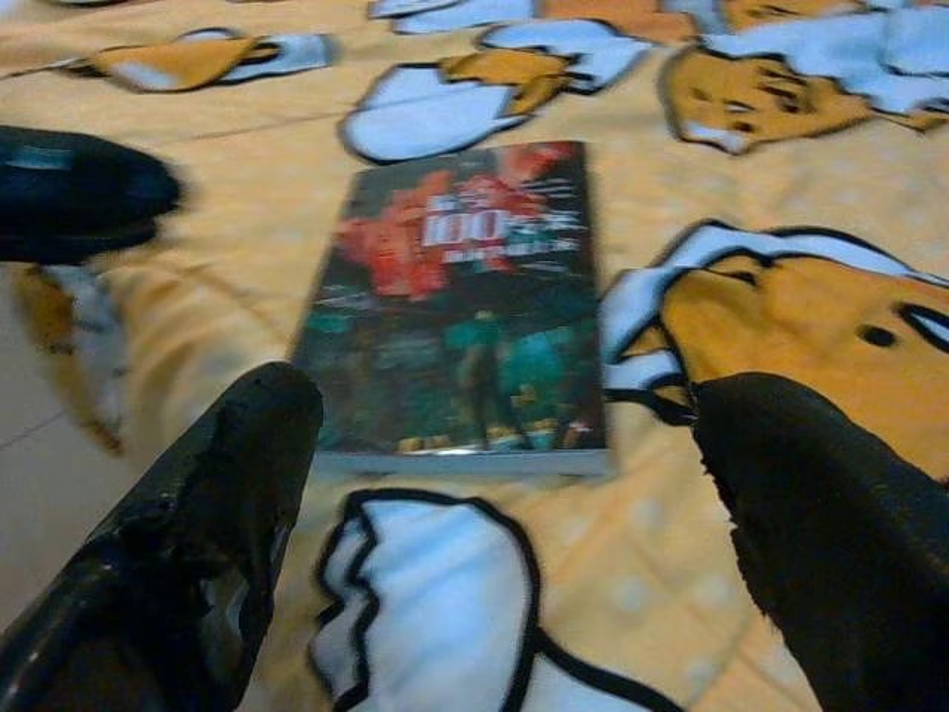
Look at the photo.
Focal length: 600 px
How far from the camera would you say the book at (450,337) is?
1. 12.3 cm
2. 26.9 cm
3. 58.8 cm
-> 2.
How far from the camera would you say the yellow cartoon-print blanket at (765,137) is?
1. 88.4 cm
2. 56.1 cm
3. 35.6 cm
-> 3.
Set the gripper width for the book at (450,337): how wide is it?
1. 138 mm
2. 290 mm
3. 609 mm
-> 1.
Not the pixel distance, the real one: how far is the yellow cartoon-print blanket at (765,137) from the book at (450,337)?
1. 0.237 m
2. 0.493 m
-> 1.
